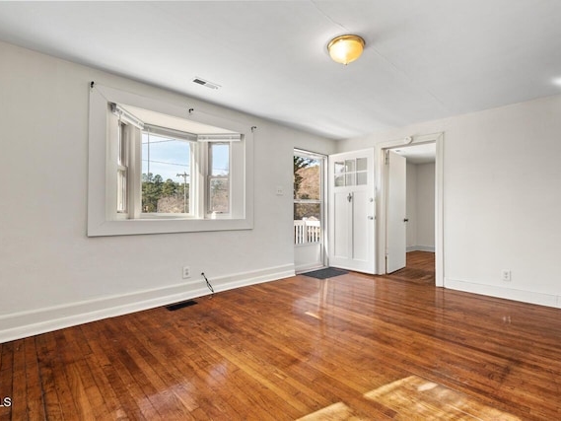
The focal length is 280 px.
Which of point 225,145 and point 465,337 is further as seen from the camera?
point 225,145

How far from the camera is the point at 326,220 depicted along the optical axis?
5.17m

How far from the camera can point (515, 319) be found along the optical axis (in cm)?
262

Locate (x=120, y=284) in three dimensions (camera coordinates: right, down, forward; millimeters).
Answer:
(-1610, 750, 2907)

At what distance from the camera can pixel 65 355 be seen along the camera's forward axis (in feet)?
6.81

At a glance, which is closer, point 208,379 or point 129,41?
point 208,379

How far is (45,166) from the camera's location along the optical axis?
2531 mm

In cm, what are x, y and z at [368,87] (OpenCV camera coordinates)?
(95, -133, 296)

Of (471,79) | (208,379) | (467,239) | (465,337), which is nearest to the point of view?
(208,379)

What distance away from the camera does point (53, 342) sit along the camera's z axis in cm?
229

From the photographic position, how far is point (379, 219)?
4544mm

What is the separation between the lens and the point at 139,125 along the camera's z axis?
130 inches

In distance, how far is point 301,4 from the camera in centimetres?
182

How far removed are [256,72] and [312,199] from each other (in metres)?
2.79

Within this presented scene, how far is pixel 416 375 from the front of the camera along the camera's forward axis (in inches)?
67.7

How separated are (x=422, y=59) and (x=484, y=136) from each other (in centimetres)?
182

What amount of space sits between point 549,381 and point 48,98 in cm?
432

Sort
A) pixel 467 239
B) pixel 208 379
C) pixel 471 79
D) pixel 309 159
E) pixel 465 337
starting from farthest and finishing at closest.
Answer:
pixel 309 159 > pixel 467 239 > pixel 471 79 > pixel 465 337 > pixel 208 379

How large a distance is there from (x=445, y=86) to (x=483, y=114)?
3.57 ft

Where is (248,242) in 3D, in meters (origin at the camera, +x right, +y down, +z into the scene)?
(-0.44, 0.45, 3.99)

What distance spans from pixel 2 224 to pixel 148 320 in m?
1.40

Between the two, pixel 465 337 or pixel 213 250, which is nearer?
pixel 465 337

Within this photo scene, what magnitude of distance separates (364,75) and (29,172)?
10.2 feet
